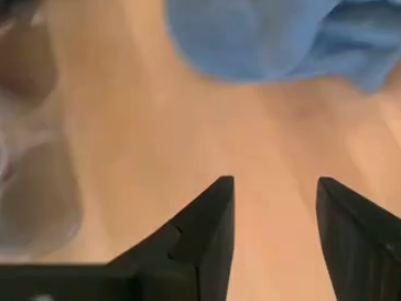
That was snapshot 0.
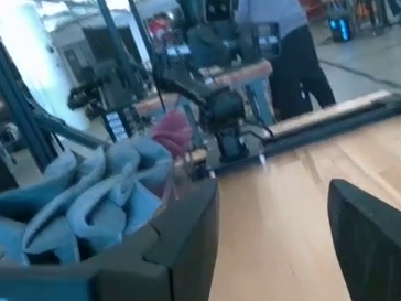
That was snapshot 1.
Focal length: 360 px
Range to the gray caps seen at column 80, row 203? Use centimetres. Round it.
38
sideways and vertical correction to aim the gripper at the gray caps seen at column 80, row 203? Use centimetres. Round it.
18 to the left, 14 down
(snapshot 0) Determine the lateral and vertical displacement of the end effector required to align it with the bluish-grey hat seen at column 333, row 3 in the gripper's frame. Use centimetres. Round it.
4 to the right, 6 up
